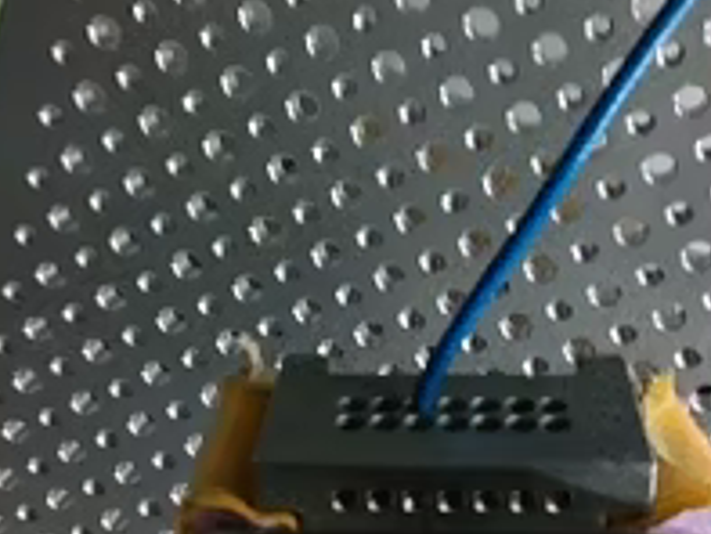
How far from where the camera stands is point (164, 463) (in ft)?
1.200

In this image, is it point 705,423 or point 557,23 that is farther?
point 705,423

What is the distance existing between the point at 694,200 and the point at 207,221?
14.2cm

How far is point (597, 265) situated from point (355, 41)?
9.3cm

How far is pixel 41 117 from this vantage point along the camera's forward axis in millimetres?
329

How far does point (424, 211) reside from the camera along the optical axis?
315mm

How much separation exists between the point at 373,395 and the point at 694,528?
4.0 centimetres

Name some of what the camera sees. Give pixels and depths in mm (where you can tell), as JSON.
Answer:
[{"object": "blue cable", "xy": [604, 106]}, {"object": "dark grey connector", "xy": [481, 467], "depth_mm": 119}]

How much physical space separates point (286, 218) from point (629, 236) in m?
0.100

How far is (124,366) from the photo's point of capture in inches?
13.91

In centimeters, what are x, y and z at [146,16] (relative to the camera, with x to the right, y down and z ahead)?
(-5.9, -7.1, 31.3)

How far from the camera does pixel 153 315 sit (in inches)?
13.55

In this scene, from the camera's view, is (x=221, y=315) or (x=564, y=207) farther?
(x=221, y=315)

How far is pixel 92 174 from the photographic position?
1.089ft

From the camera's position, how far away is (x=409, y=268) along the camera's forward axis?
32.1 centimetres

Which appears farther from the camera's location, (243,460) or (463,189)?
(463,189)

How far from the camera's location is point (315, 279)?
0.328m

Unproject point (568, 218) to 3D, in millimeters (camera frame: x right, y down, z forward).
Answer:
(61, -14, 306)
